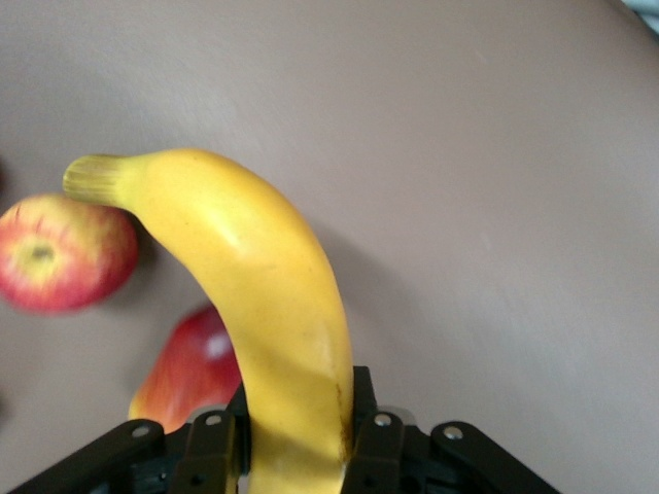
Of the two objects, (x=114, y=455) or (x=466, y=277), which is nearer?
(x=114, y=455)

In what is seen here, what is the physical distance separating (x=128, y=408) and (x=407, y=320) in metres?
0.217

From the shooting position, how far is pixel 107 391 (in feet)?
0.958

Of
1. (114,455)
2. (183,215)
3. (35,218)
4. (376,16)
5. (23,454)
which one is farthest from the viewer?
(23,454)

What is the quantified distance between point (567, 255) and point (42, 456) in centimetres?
41.7

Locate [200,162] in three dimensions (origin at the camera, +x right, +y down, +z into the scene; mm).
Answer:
(-42, -28, 125)

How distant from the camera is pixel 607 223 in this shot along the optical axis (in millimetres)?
289

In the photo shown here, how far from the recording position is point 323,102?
0.897ft

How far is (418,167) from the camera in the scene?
0.280m

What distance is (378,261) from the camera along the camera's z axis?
28.7 cm

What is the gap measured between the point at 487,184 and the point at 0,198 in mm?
341

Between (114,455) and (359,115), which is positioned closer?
(114,455)

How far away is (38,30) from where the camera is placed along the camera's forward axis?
26.4cm

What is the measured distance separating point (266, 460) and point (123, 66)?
0.876ft

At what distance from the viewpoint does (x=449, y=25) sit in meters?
0.271

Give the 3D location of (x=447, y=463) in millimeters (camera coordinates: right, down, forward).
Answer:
(30, 55, 103)

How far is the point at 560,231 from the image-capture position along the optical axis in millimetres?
288
